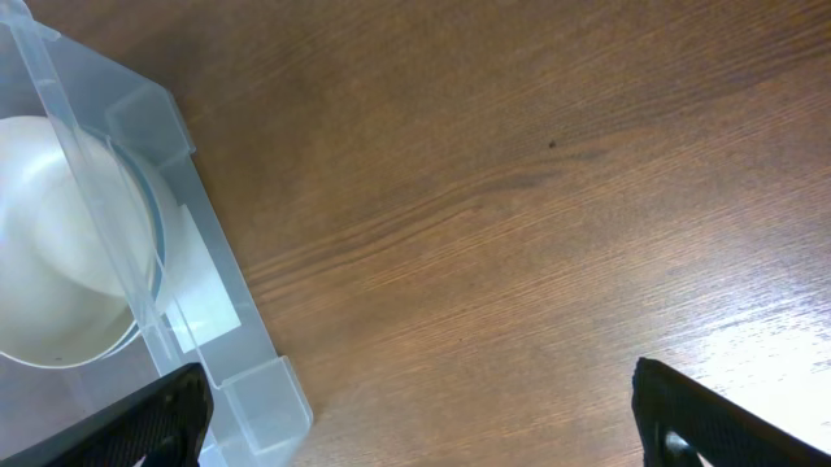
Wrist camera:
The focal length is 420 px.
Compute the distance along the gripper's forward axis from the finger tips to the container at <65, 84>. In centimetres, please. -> 21 centimetres
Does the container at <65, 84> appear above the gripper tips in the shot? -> yes
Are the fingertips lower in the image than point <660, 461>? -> no
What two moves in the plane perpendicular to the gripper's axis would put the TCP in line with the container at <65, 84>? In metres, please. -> left by 0.22 metres, up by 0.05 metres
